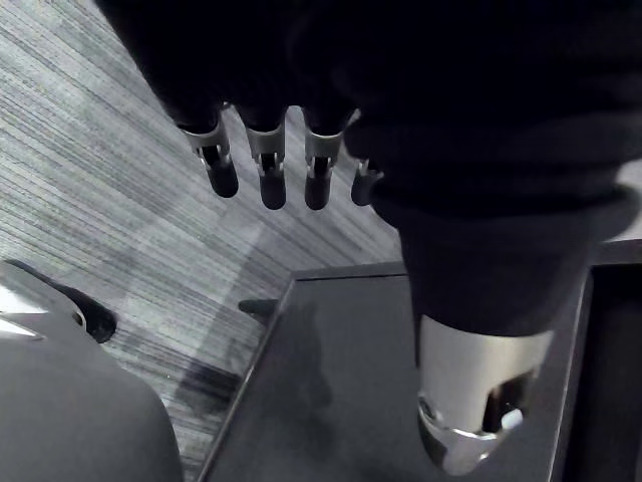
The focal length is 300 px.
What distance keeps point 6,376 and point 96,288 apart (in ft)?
1.650

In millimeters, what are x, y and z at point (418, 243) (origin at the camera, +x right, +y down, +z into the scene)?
(17, -1, 58)

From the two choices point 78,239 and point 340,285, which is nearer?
point 340,285

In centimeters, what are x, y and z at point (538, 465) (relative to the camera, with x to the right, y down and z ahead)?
(10.1, 10.4, 14.4)

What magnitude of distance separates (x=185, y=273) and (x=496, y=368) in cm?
58.4

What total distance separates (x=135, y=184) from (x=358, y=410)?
51.8cm

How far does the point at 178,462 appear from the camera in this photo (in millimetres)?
110

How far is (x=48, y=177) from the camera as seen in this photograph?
465mm

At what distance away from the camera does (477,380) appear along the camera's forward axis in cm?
6.5

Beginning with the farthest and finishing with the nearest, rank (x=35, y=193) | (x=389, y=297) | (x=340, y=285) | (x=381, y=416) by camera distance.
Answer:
(x=35, y=193), (x=340, y=285), (x=389, y=297), (x=381, y=416)

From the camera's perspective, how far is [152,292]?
534 mm

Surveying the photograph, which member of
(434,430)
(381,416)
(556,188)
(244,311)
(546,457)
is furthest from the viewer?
(244,311)

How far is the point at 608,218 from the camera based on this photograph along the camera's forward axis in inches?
1.77

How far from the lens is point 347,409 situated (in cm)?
25.5

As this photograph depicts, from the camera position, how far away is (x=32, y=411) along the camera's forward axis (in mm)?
75

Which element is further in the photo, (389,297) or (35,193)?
(35,193)

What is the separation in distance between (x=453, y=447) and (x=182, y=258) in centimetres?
56.9

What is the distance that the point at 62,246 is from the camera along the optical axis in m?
0.472

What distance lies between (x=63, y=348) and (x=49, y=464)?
0.271 feet

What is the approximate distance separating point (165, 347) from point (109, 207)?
0.849 ft

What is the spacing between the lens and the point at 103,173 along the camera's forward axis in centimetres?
50.3

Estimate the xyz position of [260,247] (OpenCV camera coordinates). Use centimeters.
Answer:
(-14.4, -0.5, 64.0)

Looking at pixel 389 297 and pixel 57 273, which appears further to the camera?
pixel 57 273
